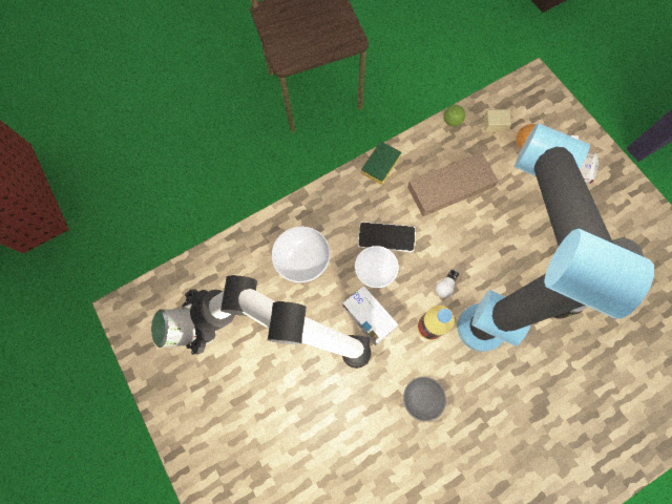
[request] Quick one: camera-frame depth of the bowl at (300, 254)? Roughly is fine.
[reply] Estimated at 1.2 meters.
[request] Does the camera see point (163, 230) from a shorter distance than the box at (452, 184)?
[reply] No.
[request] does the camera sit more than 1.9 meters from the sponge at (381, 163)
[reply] No.
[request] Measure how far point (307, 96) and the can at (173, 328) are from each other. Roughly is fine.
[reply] About 1.9 meters apart.
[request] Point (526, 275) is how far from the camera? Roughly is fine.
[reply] I'd estimate 1.2 meters.
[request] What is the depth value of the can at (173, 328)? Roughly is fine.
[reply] The depth is 0.9 meters.
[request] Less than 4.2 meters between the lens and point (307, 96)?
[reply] Yes.
